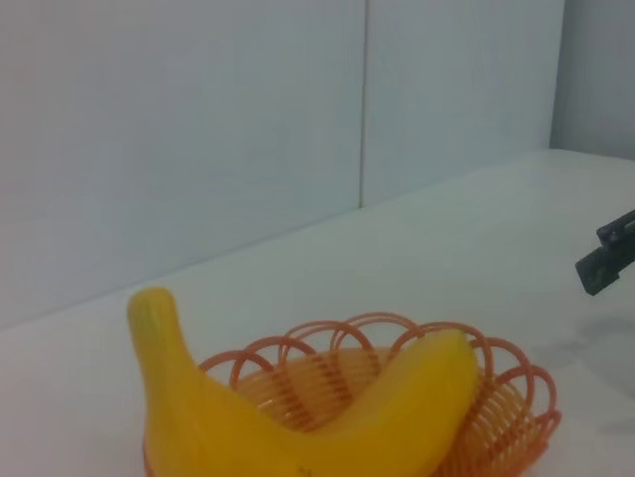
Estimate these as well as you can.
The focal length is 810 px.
Pixel column 410, row 213 appears at a camera distance of seven hundred sixteen millimetres.
From where the picture was taken, pixel column 396, row 271 is about five hundred eighty millimetres away.
The straight-line distance between pixel column 13, row 53 and pixel column 402, row 244 is three hundred twenty-three millimetres.
The z-distance from the camera to pixel column 402, row 244 is six hundred thirty-seven millimetres.
Between pixel column 164, row 77 and pixel column 454, row 127, the greater distance from the camera belongs to pixel column 454, row 127.
Seen from the camera, pixel column 13, row 53 lies at a depth of four hundred thirty-seven millimetres.
The distance between the lens and pixel column 152, row 179 is five hundred thirty-two millimetres.
